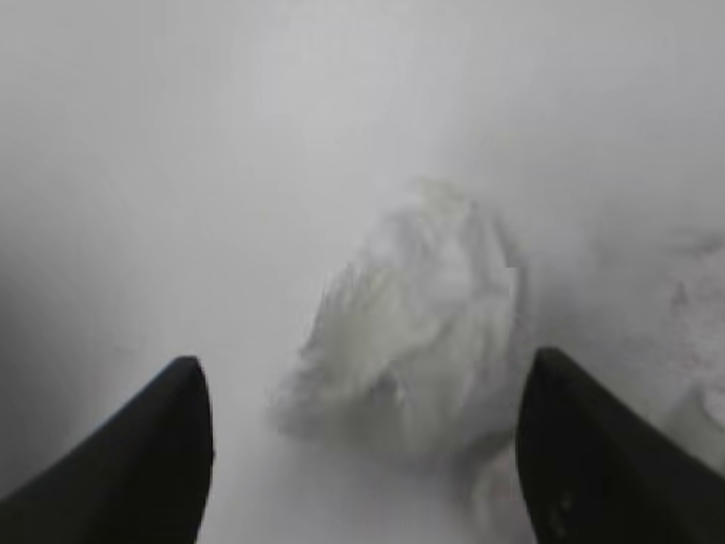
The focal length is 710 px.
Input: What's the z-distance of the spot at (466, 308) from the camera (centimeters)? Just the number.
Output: 18
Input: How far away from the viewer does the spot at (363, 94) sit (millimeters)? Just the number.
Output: 173
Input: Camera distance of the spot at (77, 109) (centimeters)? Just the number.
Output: 18
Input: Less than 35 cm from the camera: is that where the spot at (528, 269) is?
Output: yep
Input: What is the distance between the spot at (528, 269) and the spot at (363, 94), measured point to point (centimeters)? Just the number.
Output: 6
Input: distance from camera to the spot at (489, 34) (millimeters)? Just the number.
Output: 167
